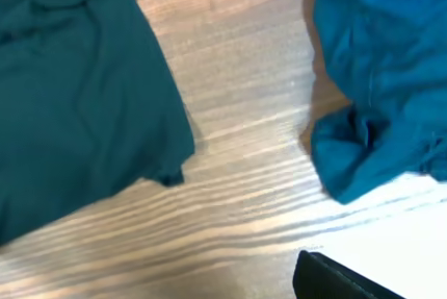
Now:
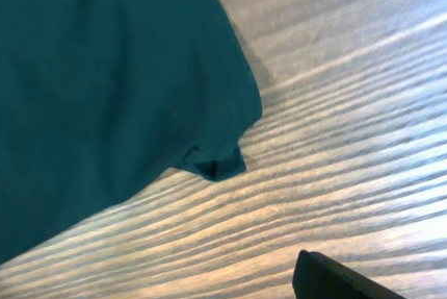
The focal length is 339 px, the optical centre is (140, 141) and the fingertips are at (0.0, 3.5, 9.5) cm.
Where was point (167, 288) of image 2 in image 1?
[131, 256]
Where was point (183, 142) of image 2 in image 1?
[151, 164]
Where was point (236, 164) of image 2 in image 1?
[179, 178]
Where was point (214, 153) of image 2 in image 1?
[168, 171]
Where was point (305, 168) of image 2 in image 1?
[216, 184]
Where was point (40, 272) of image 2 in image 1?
[44, 245]
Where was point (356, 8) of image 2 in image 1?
[245, 104]
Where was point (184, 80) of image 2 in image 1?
[154, 129]
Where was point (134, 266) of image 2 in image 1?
[110, 241]
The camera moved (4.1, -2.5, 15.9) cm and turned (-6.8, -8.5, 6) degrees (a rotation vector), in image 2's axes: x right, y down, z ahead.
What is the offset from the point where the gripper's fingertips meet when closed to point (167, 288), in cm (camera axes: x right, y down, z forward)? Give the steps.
In image 1: (131, 256)
Lens distortion: small
Corrected for the turn = (131, 256) rotated by (6.8, 8.5, -6) degrees = (191, 211)
Parallax in y = 211 - 288 = -77 px
Pixels from centre = 211 - 141 = 70 px
Depth = (focal length · move down - pixels from centre · move ahead) / parallax = (339 · (-2.5) - 70 · 15.9) / (-77) = (-847.5 - 1113) / (-77) = -1960.5 / (-77) = 25.5 cm
Right of the camera = (x - centre x) · depth / focal length = (167 - 140) · 25.5 / 339 = 2.0 cm
Down from the camera = (y - centre y) · depth / focal length = (288 - 141) · 25.5 / 339 = 11.1 cm
From the fingertips = (right, down, depth) - fingertips = (2.0, 11.1, 25.5) - (0.0, 3.5, 9.5) = (2.0, 7.6, 16.0) cm
If I closed now, would that point be between the fingertips? no
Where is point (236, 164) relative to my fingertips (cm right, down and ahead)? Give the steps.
In image 1: (179, 178)
Lens distortion: small
Corrected for the turn = (179, 178) rotated by (6.8, 8.5, -6) degrees = (233, 131)
Parallax in y = 131 - 164 = -33 px
Pixels from centre = 131 - 141 = -10 px
Depth = (focal length · move down - pixels from centre · move ahead) / parallax = (339 · (-2.5) - (-10) · 15.9) / (-33) = (-847.5 - (-159)) / (-33) = -688.5 / (-33) = 20.9 cm
Right of the camera = (x - centre x) · depth / focal length = (236 - 140) · 20.9 / 339 = 5.9 cm
Down from the camera = (y - centre y) · depth / focal length = (164 - 141) · 20.9 / 339 = 1.4 cm
From the fingertips = (right, down, depth) - fingertips = (5.9, 1.4, 20.9) - (0.0, 3.5, 9.5) = (5.9, -2.1, 11.4) cm
If I closed now, would that point be between the fingertips? no
